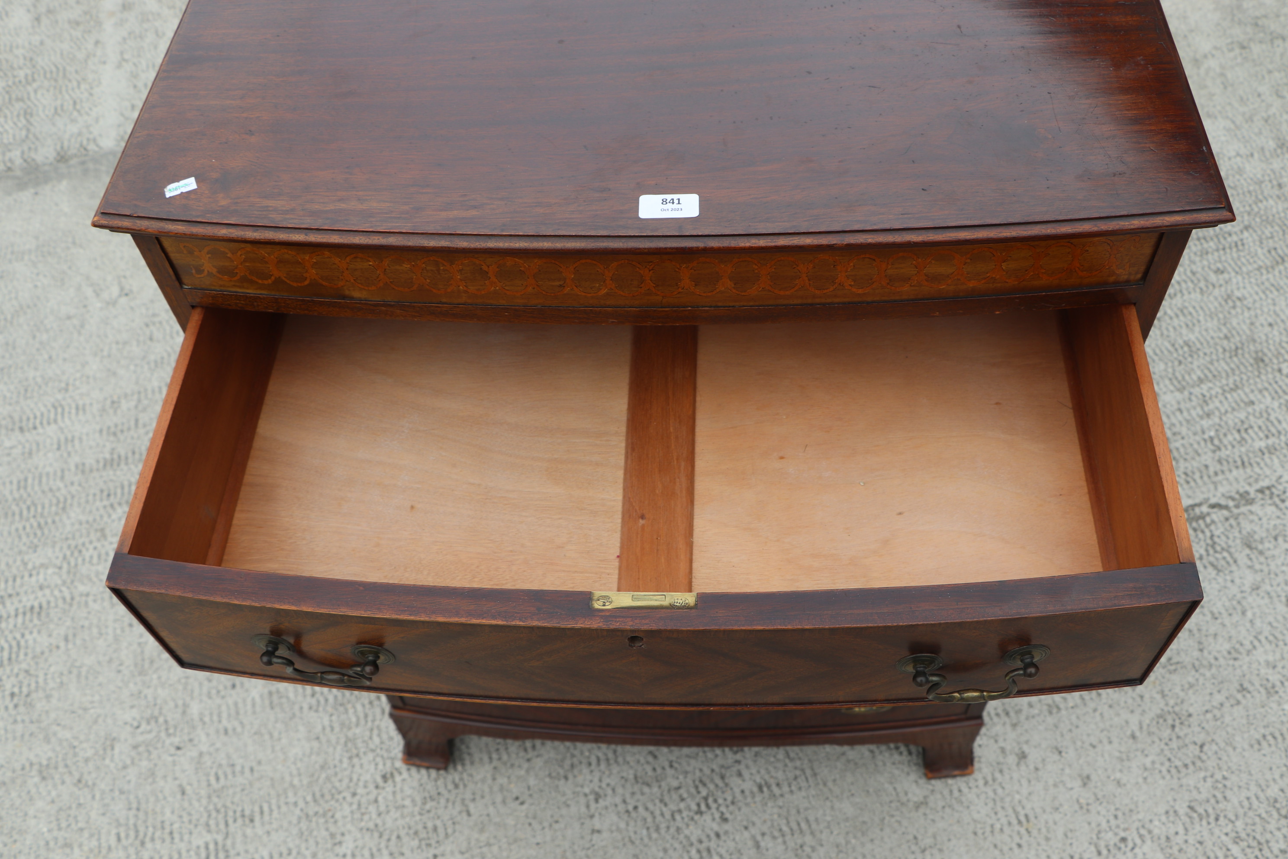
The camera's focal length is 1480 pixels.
**Farther one, the open drawer or the drawer front at (658, 640)?
(a) the drawer front
(b) the open drawer**
b

**For real, which is bigger: the drawer front at (658, 640) or the brass lock plate?
(a) the drawer front
(b) the brass lock plate**
a

**What's the depth to the brass lock plate?
(a) 91.7 centimetres
(b) 201.4 centimetres**
a

**What's your best estimate of how long the open drawer is?
(a) 75.3 centimetres
(b) 37.3 centimetres
(c) 53.0 centimetres
(d) 107.1 centimetres**
a

